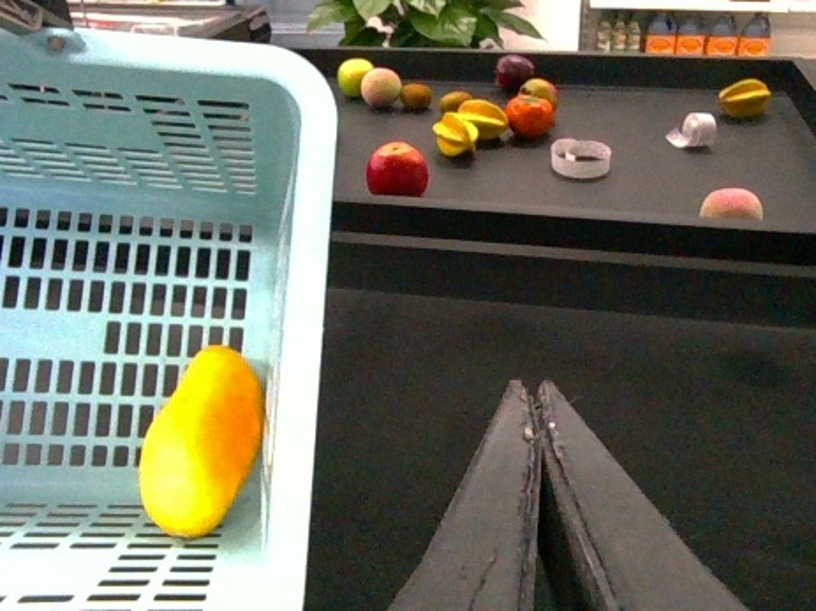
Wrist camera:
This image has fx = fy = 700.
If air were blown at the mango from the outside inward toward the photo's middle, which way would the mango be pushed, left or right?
right
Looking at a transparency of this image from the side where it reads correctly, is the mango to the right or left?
left
